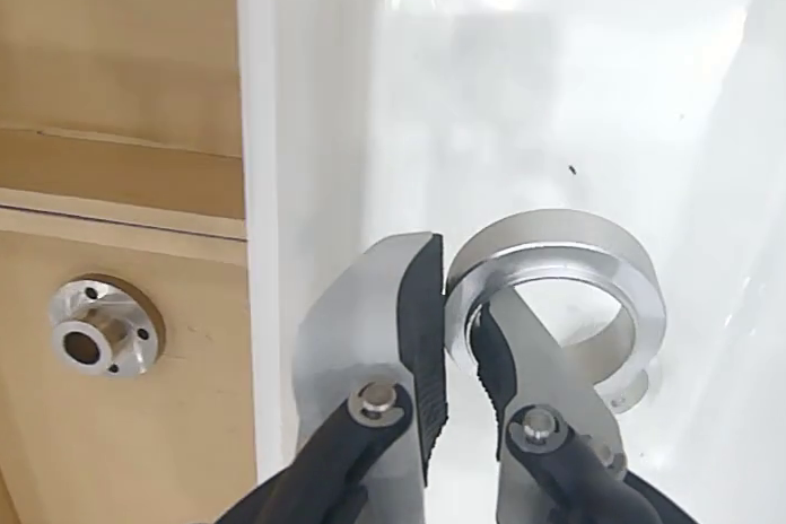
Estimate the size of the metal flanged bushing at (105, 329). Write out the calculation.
Actual size ≈ 4.8 cm
Edge pixels: (105, 278), (105, 375)
Apparent size = 375 - 278 = 97 px
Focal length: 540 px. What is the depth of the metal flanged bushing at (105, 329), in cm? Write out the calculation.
Depth = focal length * actual size / apparent size = 540 * 4.8 / 97 = 26.7 cm
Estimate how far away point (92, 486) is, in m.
0.318
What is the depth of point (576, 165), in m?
0.226
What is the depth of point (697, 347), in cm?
25.9
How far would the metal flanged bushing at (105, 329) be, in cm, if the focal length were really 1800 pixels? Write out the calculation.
Depth = focal length * actual size / apparent size = 1800 * 4.8 / 97 = 89.1 cm
